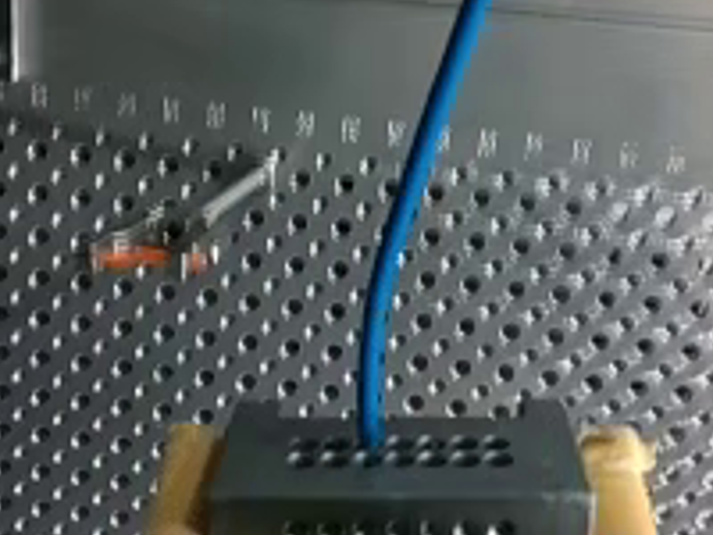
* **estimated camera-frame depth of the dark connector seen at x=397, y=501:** 108 mm
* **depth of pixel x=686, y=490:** 488 mm
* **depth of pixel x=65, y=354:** 513 mm
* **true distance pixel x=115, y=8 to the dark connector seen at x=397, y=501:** 401 mm
